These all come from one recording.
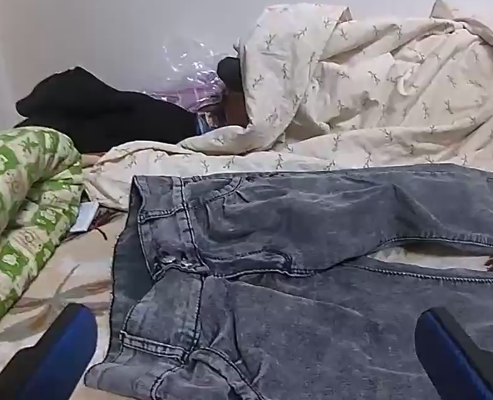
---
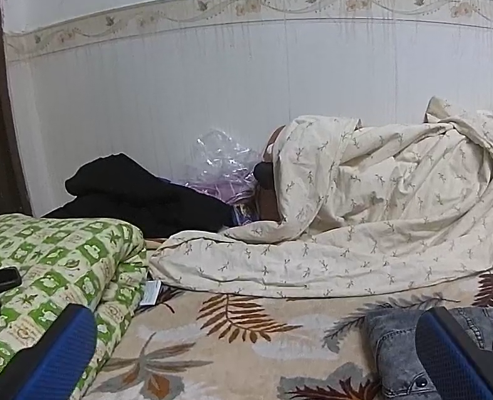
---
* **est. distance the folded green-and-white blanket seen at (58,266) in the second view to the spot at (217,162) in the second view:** 55.6 cm
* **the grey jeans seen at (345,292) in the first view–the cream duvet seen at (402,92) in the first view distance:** 38.0 cm
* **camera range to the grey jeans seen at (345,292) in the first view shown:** 37.0 cm
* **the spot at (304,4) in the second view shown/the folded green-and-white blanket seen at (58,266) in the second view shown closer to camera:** the folded green-and-white blanket seen at (58,266) in the second view shown
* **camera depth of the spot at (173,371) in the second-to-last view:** 28.3 cm
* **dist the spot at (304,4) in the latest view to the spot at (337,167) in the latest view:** 50.2 cm
